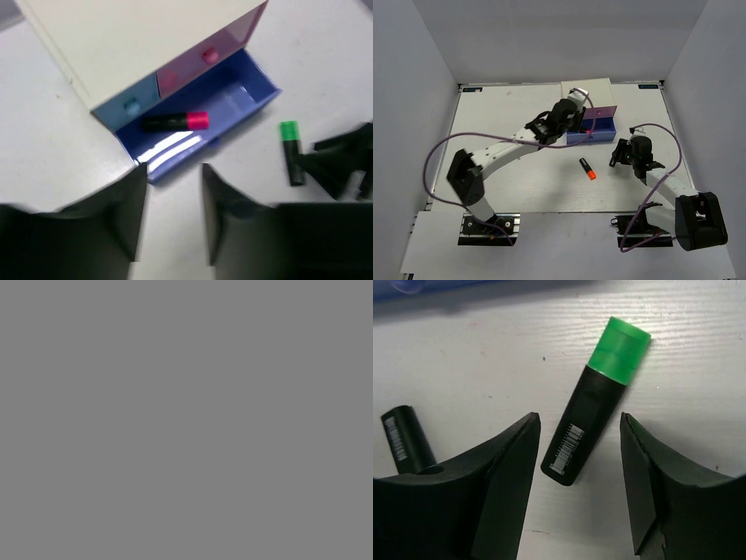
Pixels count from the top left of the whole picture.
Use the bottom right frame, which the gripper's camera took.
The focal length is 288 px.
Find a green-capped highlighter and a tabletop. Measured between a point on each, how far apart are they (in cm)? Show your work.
Green-capped highlighter: at (595, 400), depth ≈ 16.5 cm
Tabletop: at (738, 399), depth ≈ 16.0 cm
Gap across the image ≈ 8.0 cm
Depth gap = 16.5 - 16.0 = 0.5 cm
Distance = √(gap across the image² + depth gap²) = √(8.0² + 0.5²) = 8.0 cm
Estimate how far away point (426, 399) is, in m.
0.214
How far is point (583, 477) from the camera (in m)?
0.184
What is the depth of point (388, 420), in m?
0.209
